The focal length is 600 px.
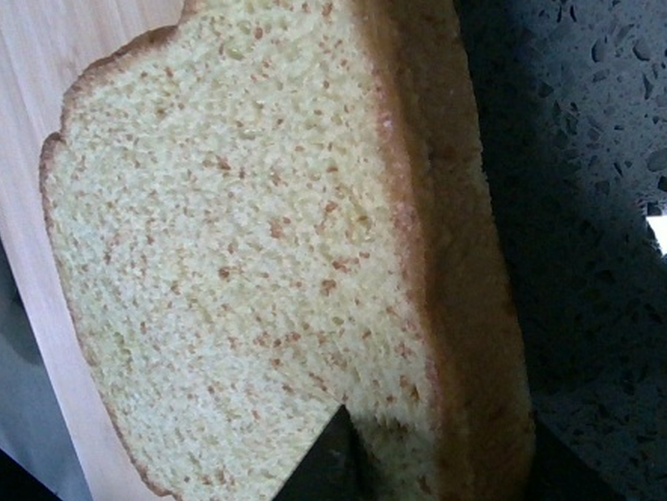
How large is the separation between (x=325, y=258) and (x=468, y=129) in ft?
0.086

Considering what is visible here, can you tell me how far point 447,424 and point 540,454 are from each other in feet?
0.061

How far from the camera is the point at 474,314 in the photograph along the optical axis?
0.241ft

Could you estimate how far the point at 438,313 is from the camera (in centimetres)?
7.1

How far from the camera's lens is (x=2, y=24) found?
8.17 inches

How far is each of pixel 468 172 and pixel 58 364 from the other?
25.3 cm

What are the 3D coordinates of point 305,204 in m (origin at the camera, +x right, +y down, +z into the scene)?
(-0.004, -0.006, 0.086)

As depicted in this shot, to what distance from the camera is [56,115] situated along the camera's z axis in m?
0.196

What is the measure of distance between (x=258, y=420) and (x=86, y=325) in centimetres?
7.9

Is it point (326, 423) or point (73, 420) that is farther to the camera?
point (73, 420)

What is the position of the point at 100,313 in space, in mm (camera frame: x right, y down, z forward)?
(-60, 16, 158)

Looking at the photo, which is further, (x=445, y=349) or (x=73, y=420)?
(x=73, y=420)

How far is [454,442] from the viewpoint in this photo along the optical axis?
2.89 inches

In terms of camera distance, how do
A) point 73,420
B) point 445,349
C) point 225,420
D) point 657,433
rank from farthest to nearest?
point 73,420
point 225,420
point 657,433
point 445,349

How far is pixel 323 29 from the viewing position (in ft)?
0.245

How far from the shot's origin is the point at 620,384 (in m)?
0.094

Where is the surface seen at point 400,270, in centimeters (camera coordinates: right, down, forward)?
(0.8, 0.3, 7.4)

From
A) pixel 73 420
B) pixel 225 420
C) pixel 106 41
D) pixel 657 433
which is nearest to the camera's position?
pixel 657 433

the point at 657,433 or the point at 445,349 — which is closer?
the point at 445,349

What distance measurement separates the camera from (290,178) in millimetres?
87

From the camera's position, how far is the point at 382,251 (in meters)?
0.076
